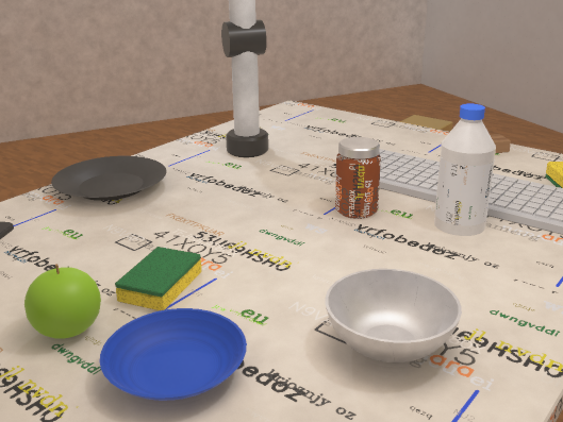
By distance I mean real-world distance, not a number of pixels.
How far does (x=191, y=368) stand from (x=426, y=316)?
241 millimetres

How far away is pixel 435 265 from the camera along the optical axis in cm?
79.1

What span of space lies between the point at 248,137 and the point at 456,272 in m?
0.487

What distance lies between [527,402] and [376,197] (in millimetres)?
390

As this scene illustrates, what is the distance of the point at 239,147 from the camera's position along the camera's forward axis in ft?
3.707

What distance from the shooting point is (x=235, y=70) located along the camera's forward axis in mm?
1094

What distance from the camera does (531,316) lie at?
691 millimetres

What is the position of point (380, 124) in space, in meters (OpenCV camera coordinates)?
(0.198, -0.173, 1.304)

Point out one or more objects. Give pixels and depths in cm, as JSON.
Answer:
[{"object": "bowl", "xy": [393, 314], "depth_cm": 68.2}, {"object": "keyboard", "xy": [514, 200], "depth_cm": 92.1}]

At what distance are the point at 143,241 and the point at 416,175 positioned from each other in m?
0.433

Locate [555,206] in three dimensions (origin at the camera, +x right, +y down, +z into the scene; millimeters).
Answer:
(377, -6, 900)

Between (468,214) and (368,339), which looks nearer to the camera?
(368,339)

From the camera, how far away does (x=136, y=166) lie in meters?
1.074

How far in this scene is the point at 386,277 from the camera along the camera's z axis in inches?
27.10

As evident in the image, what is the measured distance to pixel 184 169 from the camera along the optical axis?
109.2 centimetres

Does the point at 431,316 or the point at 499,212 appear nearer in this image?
the point at 431,316

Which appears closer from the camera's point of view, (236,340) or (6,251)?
(236,340)

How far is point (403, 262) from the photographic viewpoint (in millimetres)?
799
